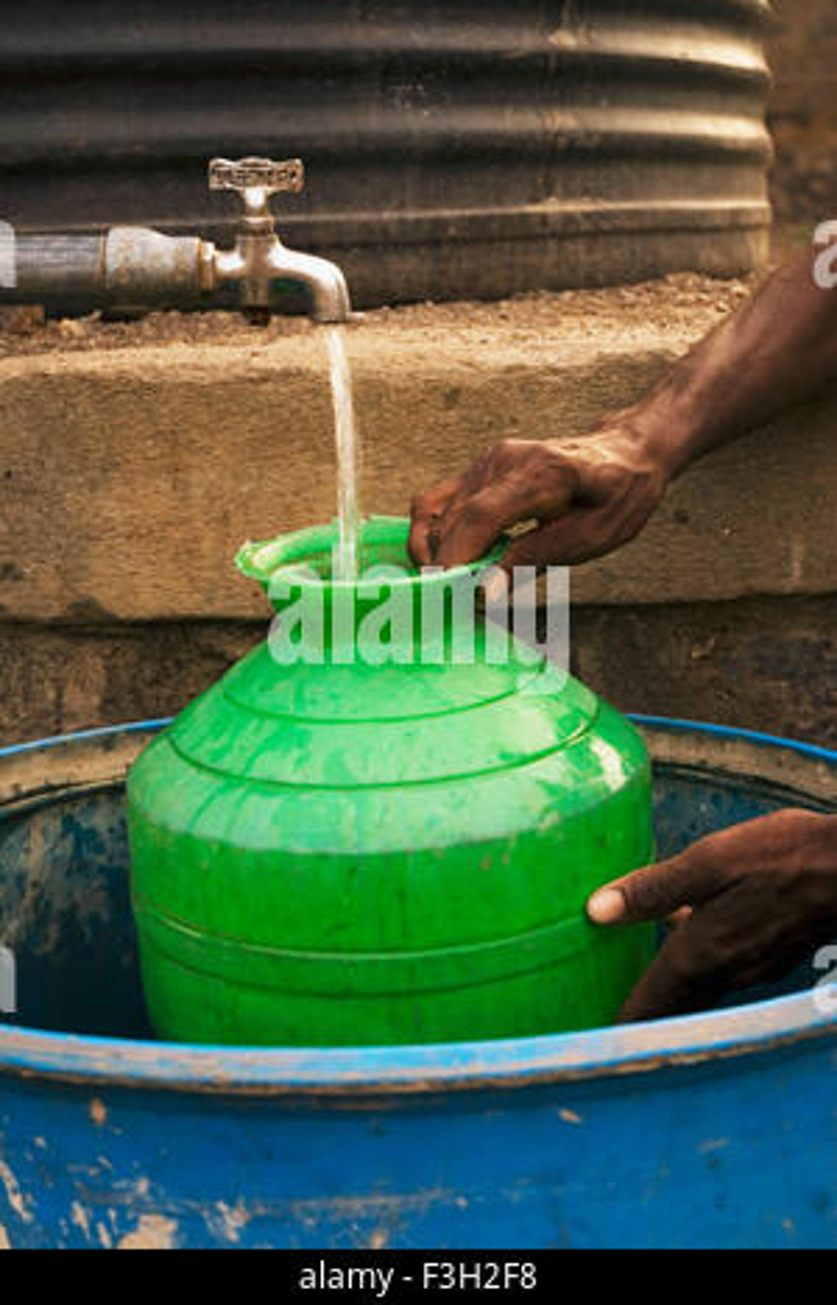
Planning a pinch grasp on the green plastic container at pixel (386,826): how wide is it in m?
about 0.28 m

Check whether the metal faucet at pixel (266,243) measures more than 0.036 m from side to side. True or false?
true

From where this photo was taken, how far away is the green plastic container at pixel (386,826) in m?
about 1.29 m

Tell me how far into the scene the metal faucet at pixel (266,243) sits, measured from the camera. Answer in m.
about 1.46 m

